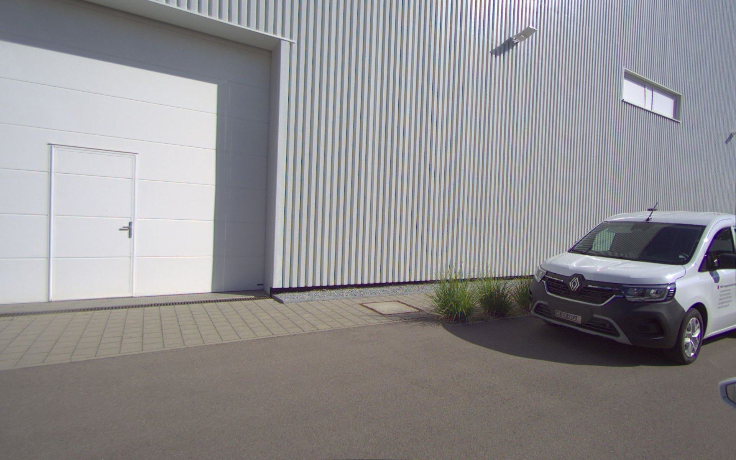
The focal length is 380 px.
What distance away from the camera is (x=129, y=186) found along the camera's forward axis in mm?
6082

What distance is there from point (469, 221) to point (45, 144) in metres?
8.09

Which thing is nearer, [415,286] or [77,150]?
[77,150]

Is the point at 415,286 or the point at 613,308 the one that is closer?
the point at 613,308

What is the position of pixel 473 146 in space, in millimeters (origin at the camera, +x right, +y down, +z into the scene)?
(2505, -2019, 9184)

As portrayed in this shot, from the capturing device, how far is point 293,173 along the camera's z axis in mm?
6834

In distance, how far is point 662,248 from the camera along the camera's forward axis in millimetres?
5929

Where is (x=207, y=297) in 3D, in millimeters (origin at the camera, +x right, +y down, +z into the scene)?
(-2784, 1057, 6435)

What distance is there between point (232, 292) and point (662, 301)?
6.46m

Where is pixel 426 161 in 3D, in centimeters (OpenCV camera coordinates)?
(125, -153, 841)

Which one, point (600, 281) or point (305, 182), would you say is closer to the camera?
point (600, 281)

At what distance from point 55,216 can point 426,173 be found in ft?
21.8

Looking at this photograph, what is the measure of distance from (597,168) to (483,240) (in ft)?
17.9

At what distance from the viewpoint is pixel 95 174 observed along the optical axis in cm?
586

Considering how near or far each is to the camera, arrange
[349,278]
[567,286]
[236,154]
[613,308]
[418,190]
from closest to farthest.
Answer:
[613,308] → [567,286] → [236,154] → [349,278] → [418,190]

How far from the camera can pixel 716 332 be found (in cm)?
575

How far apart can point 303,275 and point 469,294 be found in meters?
3.03

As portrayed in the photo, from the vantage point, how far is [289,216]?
6.85 metres

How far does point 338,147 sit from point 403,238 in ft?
7.57

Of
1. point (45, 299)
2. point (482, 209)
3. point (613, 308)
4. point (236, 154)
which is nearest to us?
point (613, 308)

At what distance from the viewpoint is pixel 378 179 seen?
774 cm

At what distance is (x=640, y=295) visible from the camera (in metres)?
4.41

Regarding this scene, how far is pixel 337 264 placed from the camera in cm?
730
